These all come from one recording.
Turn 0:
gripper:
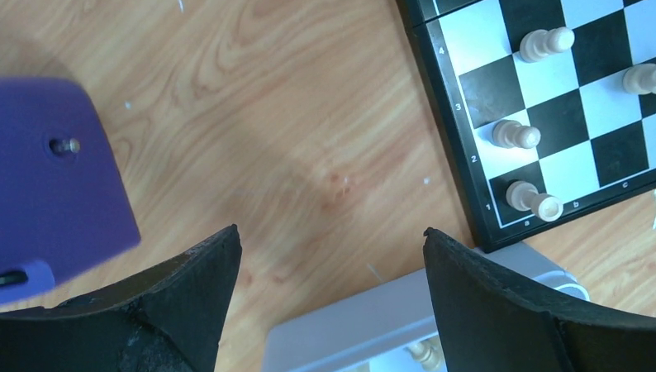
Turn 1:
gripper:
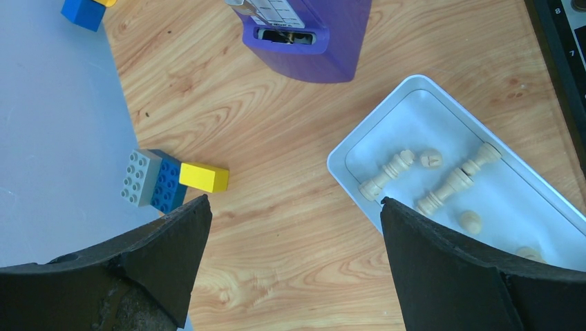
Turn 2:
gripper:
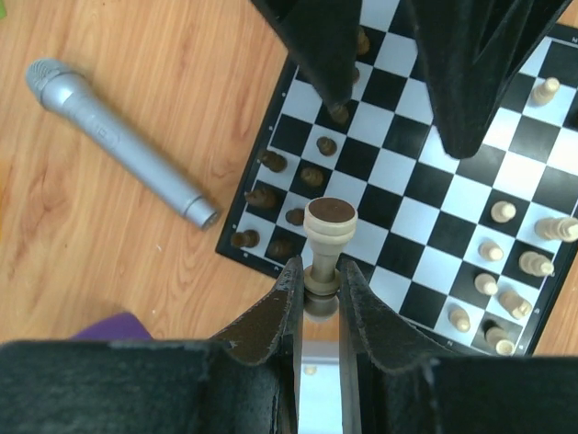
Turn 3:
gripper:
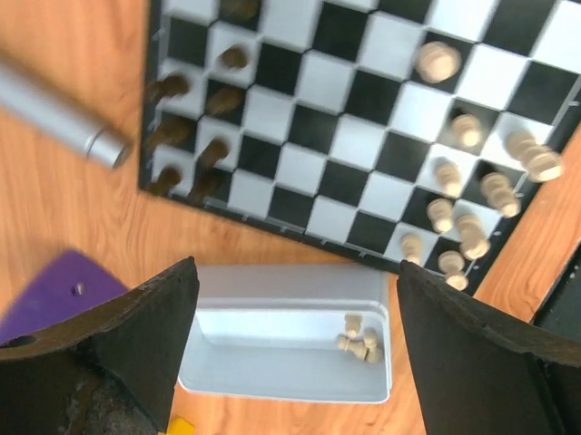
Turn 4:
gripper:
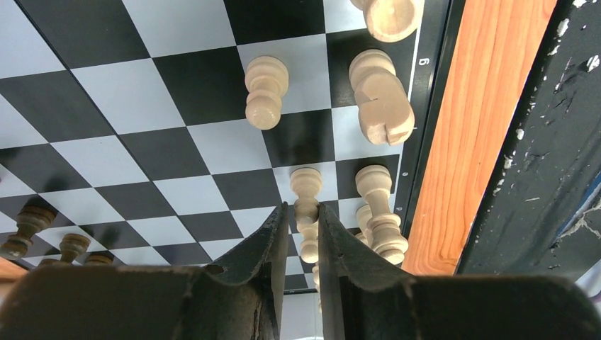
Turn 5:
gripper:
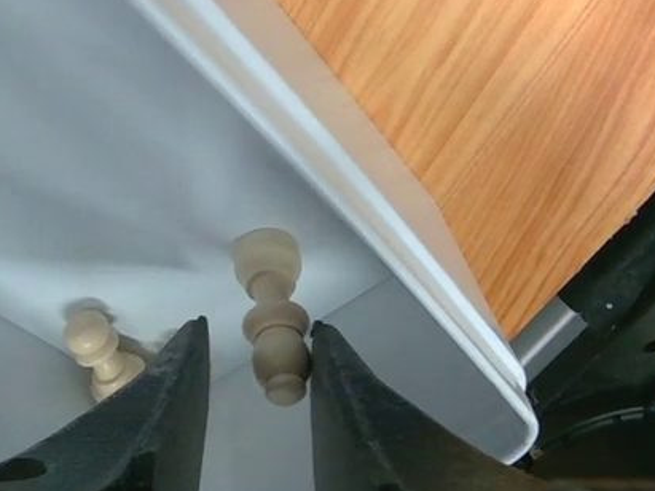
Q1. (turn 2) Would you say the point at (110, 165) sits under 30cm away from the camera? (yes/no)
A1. No.

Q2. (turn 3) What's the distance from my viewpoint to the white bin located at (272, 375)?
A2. 36cm.

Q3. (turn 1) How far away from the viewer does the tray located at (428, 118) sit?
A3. 26cm.

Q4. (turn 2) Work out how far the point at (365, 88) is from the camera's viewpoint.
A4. 34cm.

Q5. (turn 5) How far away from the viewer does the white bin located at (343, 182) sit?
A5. 9cm.

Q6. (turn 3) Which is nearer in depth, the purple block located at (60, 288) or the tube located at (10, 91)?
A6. The tube.

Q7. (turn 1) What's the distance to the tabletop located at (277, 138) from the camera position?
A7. 32cm.

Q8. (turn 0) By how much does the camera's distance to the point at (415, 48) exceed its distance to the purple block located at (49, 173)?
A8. 3cm.

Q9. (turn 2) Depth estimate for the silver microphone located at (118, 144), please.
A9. 39cm.

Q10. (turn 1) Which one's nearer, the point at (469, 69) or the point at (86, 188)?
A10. The point at (469, 69).

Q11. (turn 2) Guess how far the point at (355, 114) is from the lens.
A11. 34cm.

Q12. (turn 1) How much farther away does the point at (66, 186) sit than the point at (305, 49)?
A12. 10cm.

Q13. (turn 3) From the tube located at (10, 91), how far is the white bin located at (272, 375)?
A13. 31cm.

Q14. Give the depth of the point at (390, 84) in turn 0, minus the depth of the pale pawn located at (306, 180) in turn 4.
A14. 6cm.

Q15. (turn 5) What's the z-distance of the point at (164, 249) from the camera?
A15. 16cm.

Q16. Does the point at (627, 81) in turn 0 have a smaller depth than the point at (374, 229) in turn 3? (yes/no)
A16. Yes.

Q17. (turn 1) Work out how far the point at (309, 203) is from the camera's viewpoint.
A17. 31cm.

